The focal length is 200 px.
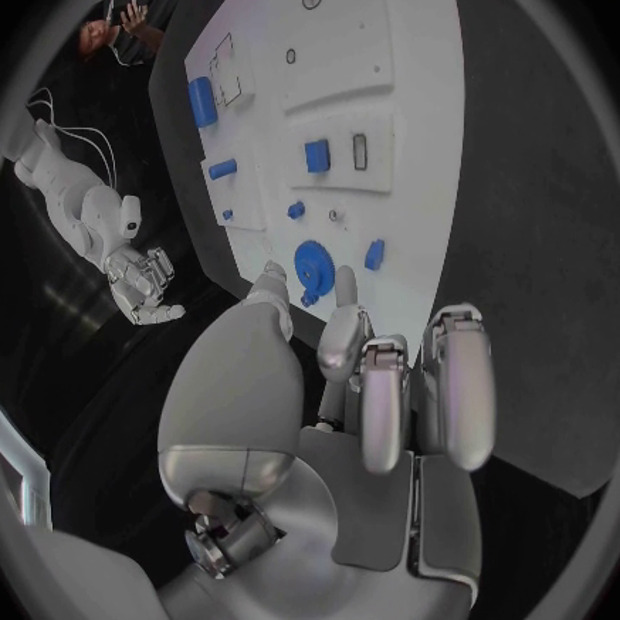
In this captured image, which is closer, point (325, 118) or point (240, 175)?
point (325, 118)

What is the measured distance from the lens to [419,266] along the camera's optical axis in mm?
157

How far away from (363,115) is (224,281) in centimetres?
48.5

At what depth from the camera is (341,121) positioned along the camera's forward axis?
12.8 centimetres

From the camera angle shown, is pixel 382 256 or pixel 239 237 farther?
pixel 239 237

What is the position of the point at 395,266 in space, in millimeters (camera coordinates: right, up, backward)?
(82, 35, -174)

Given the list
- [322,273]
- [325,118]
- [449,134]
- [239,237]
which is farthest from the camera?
[239,237]

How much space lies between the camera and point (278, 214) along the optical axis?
24.2 cm

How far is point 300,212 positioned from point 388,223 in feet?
0.325

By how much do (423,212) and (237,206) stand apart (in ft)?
0.831

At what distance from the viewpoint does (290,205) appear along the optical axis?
0.725ft

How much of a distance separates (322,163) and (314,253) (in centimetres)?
8.6

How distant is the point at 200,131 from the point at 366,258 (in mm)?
332

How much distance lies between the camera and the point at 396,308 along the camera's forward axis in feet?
0.651

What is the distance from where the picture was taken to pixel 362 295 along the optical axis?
223 mm

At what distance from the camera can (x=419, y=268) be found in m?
0.158

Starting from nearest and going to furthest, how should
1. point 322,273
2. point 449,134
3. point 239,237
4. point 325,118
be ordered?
point 449,134, point 325,118, point 322,273, point 239,237

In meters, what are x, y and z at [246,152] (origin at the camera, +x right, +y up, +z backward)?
(-0.081, 0.160, -0.207)

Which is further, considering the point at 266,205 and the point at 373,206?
the point at 266,205

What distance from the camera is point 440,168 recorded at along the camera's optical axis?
10.7 centimetres

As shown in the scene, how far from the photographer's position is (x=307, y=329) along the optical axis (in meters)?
0.339

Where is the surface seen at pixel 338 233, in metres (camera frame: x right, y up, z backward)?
(0.030, 0.066, -0.199)

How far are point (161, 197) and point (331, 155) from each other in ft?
3.183
